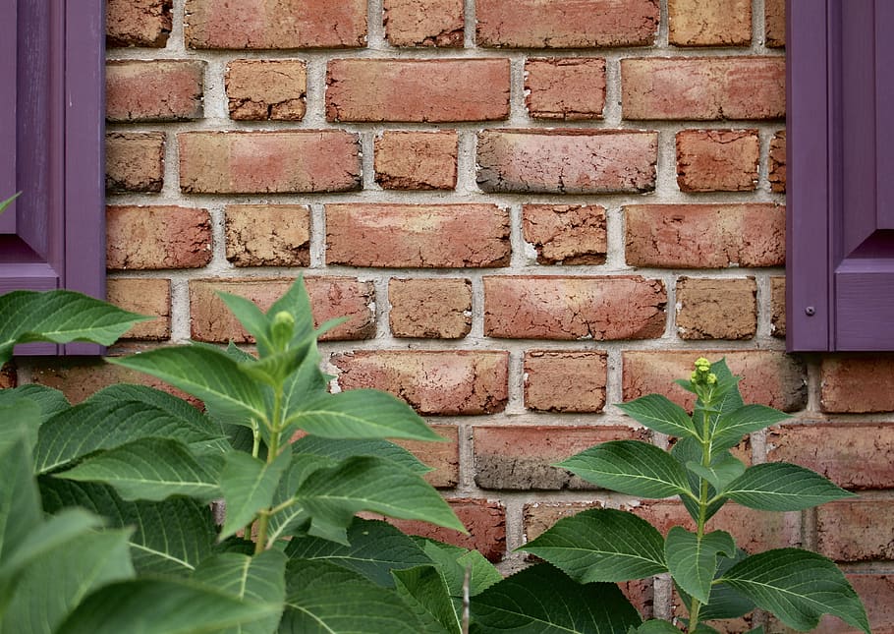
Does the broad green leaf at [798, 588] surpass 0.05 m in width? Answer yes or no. yes
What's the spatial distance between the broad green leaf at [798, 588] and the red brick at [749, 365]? 0.36 m
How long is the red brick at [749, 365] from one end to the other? 0.21 m
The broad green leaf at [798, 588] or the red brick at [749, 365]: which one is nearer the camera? the broad green leaf
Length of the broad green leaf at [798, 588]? 0.13 m
